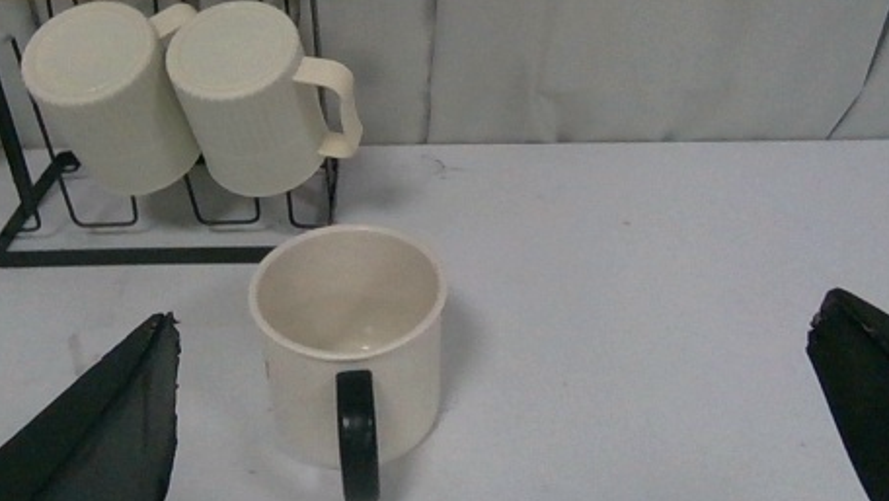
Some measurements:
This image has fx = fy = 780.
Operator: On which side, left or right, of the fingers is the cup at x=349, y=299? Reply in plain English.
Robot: In this image, the cup at x=349, y=299 sits on the gripper's left.
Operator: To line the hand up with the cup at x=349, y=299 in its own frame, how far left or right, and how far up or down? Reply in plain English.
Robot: To center the cup at x=349, y=299 on the tool axis, the gripper moves 1.4 inches left and 8.6 inches down.
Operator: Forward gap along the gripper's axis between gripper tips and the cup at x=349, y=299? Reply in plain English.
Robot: Projected onto the approach axis, the distance from the fingertips to the cup at x=349, y=299 comes to 9.9 inches.
